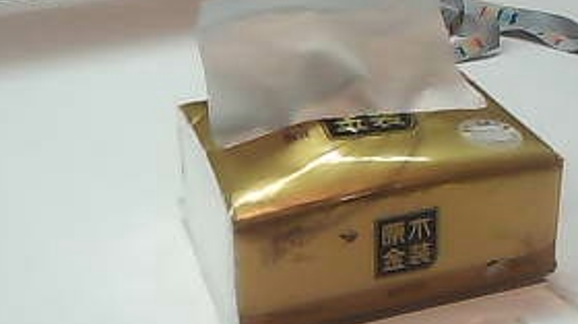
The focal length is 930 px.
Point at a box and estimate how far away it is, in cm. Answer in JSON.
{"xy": [327, 223], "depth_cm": 33.9}
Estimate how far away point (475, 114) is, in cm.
38.9
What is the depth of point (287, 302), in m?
0.35
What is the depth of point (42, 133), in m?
0.51
